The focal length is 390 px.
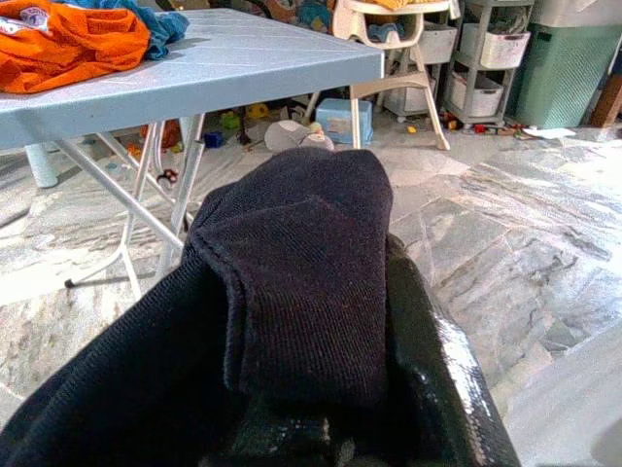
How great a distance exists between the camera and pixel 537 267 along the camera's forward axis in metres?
1.292

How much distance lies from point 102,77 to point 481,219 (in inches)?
53.47

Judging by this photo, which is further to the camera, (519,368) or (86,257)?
(86,257)

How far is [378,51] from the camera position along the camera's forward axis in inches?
25.50

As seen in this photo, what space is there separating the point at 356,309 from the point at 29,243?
1702 millimetres

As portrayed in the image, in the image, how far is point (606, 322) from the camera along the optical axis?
3.630 feet

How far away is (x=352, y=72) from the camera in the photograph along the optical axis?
0.625 m

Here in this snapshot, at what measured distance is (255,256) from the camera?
0.208 feet

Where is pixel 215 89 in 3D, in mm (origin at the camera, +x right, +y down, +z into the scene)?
(-129, -183, 528)

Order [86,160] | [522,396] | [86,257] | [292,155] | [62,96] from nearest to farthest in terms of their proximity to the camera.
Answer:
1. [292,155]
2. [62,96]
3. [86,160]
4. [522,396]
5. [86,257]

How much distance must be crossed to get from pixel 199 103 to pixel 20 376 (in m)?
0.915

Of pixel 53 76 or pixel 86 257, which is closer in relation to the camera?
pixel 53 76

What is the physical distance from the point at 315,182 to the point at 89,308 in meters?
1.285

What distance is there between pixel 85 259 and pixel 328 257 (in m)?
1.507

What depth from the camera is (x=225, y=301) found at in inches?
2.51

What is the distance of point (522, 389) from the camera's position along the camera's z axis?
93.3 centimetres

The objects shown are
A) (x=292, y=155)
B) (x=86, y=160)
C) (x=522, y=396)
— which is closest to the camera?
(x=292, y=155)

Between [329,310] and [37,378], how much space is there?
1201 millimetres

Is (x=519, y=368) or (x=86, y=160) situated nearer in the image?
(x=86, y=160)

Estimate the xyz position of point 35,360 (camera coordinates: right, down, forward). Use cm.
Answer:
(-71.8, 34.6, 102.3)

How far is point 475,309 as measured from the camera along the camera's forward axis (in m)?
1.137

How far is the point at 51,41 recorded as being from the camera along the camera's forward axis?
0.490 metres

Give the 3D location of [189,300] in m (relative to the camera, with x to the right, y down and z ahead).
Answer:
(-0.020, 0.012, 0.064)
